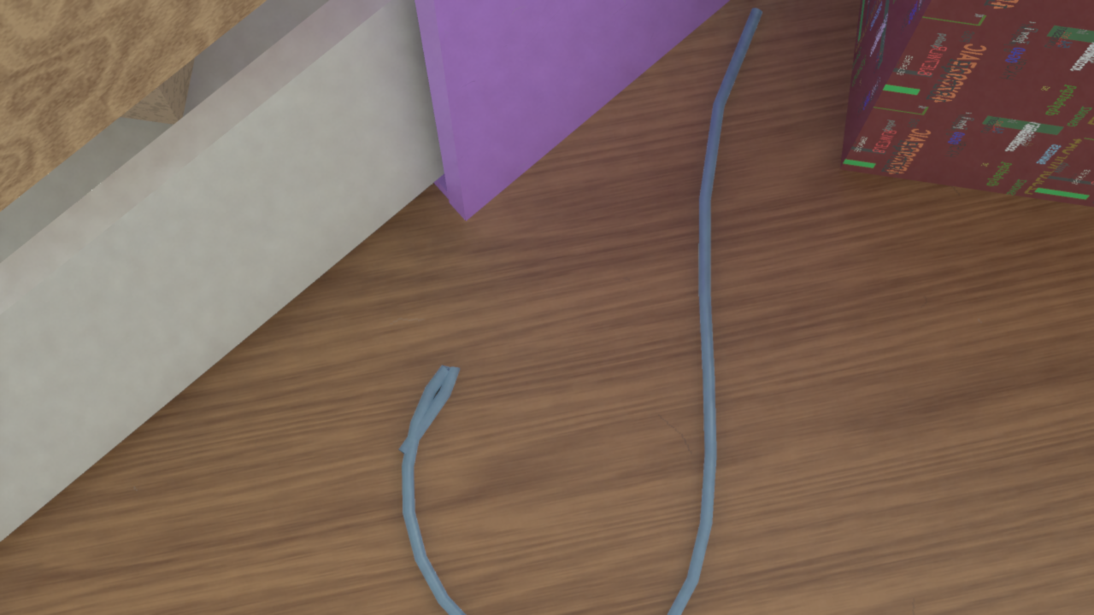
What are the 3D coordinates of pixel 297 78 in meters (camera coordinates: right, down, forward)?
(-0.049, -0.045, 0.350)

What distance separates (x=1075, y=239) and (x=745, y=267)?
0.291 ft

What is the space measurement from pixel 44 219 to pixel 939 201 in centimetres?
23.7

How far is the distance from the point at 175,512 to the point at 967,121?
0.727 feet

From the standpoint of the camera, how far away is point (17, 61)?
26.7cm

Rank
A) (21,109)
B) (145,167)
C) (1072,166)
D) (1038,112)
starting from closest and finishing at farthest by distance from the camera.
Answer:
(21,109) → (145,167) → (1038,112) → (1072,166)

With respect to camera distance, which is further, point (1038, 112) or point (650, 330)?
point (650, 330)

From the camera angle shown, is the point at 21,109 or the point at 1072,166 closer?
the point at 21,109

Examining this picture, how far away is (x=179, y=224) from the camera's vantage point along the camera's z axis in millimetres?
366

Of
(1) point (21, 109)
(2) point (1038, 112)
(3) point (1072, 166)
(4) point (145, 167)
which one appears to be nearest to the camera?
(1) point (21, 109)

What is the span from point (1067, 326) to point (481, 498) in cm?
16.1

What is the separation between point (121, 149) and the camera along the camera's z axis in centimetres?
47.3

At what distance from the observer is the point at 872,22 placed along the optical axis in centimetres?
46.0

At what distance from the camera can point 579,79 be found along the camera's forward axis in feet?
1.47

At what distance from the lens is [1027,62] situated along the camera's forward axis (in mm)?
393

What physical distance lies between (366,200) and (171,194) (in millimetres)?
98

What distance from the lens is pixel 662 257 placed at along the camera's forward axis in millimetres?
477

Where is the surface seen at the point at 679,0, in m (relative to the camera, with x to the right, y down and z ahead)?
(0.034, -0.078, 0.456)

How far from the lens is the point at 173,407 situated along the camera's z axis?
1.532ft

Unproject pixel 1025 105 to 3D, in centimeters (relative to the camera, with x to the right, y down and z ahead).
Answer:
(11.1, -4.7, 41.7)

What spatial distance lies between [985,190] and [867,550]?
0.10 metres

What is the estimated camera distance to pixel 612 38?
440mm
